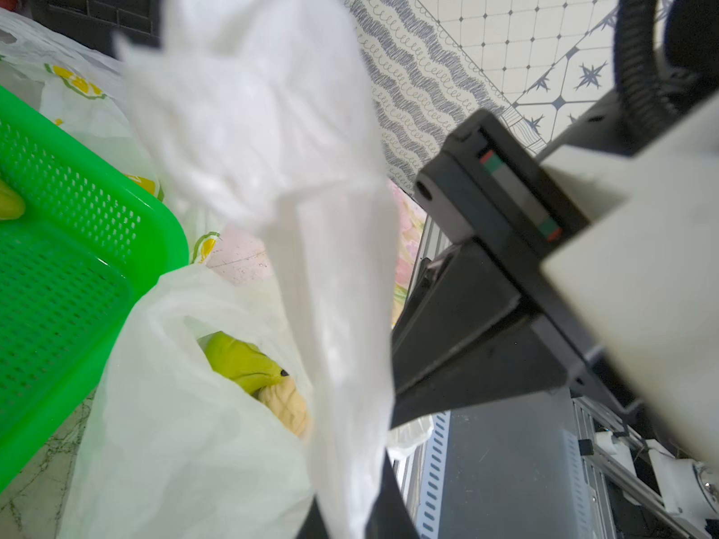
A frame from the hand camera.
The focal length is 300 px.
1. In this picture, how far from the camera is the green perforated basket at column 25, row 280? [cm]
27.6 centimetres.
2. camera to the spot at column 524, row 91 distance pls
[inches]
22.7 inches.
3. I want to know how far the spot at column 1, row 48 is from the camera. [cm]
30.8 centimetres.
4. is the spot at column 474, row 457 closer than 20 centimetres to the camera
No.
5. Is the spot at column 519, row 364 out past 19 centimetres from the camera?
No.
